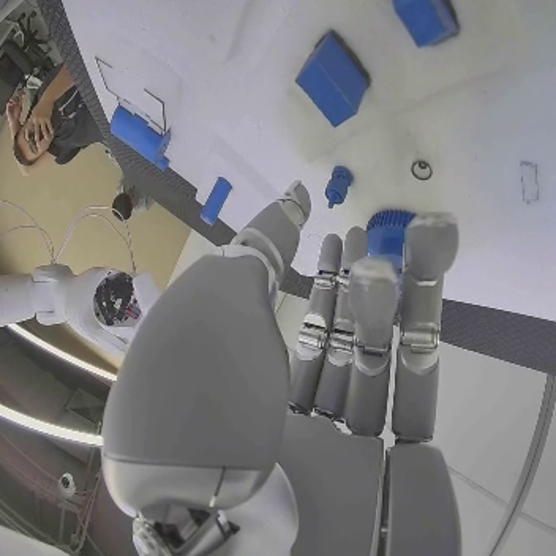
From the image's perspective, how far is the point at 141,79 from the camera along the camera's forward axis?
0.347ft

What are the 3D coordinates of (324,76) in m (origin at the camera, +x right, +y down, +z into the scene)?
(0.015, -0.052, 0.058)

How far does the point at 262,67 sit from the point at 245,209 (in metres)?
0.147

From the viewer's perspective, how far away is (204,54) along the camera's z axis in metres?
0.089

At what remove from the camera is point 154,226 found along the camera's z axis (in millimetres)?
2591

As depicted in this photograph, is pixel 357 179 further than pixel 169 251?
No

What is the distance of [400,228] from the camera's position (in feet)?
0.383

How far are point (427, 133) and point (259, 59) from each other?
3.17 inches

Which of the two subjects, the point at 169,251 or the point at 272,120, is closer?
the point at 272,120

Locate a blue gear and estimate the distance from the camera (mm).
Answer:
(392, 229), 122 mm

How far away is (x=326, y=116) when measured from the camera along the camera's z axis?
0.071m

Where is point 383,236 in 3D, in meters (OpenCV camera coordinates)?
(0.069, -0.022, 0.131)

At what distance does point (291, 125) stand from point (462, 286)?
15.9cm

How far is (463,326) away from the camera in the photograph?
0.192 metres

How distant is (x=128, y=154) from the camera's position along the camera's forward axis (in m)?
0.343

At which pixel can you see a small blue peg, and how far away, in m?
(338, 185), 0.120 m

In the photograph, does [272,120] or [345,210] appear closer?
[272,120]

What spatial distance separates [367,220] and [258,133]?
0.091 metres

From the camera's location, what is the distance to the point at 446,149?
72mm
